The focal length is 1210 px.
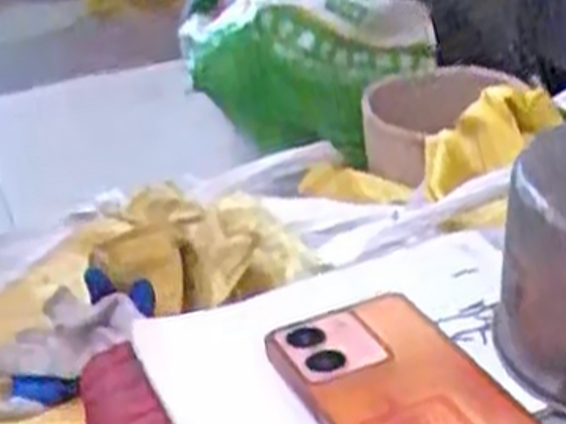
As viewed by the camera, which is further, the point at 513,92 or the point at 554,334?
the point at 513,92

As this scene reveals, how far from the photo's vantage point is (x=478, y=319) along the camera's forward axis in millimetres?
571

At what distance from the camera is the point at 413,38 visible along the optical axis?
4.005 ft

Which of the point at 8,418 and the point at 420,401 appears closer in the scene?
the point at 420,401

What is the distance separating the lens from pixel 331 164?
126.0 cm

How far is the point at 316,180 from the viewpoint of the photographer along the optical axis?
1276 mm

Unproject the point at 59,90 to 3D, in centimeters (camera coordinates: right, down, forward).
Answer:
(-25.3, -13.7, 138.1)

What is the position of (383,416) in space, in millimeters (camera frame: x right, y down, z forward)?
(42, 85, 501)

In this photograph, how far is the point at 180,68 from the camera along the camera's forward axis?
1.364 meters

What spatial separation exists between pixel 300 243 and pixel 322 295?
0.482 m

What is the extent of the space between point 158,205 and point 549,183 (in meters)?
0.701

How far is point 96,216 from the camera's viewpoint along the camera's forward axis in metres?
1.162

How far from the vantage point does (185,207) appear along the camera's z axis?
1126 mm

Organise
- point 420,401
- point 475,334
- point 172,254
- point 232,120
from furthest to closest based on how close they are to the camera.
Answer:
point 232,120 > point 172,254 > point 475,334 > point 420,401

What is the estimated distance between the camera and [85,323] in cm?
98.8

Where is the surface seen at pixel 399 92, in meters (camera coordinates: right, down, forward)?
(0.125, -0.128, 1.298)

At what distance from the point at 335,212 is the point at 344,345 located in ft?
1.967

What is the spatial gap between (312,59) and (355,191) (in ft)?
0.616

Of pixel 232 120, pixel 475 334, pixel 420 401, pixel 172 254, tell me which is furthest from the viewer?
pixel 232 120

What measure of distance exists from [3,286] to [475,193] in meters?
0.604

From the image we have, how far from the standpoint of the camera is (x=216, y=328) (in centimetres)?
58.9

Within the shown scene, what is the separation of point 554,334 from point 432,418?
0.232 ft

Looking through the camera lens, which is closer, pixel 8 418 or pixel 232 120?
pixel 8 418
